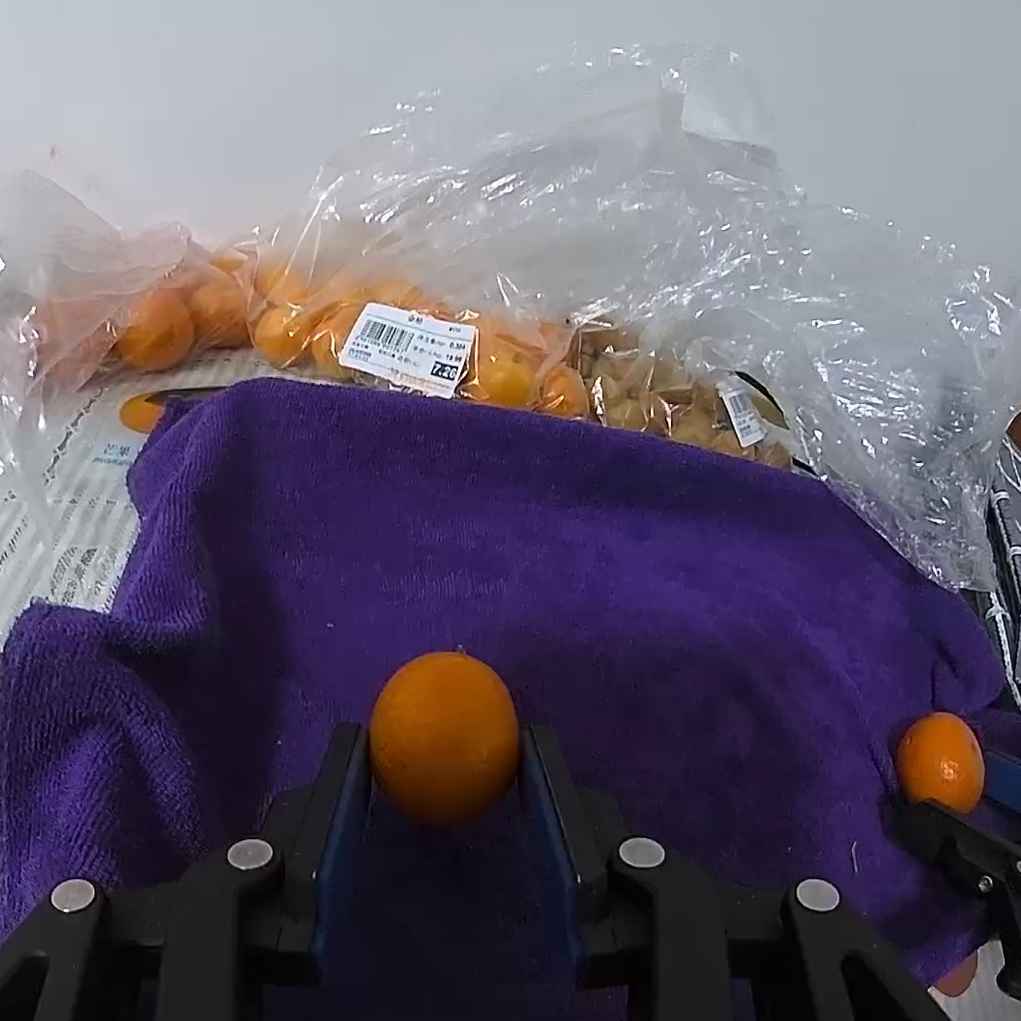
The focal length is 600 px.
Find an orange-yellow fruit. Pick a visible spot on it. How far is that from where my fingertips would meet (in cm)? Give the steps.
Where the fingertips would meet: at (442, 744), depth: about 13.1 cm
Orange-yellow fruit: at (444, 719), depth: about 11.1 cm
Ahead = object depth - fingertip depth = 11.1 - 13.1 = -2.0 cm
Right of the fingertips: about 0.0 cm
Down from the fingertips: about -1.0 cm
Straight-line distance = sqrt(ahead^2 + right^2 + down^2) = sqrt((-2.0)^2 + 0.0^2 + (-1.0)^2) = 2.2 cm
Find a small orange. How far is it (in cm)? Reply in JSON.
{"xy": [160, 331], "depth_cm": 23.8}
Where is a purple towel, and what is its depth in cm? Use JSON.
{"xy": [729, 654], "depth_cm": 19.4}
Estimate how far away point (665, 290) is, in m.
0.276
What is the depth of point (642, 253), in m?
0.276
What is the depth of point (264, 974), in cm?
6.5
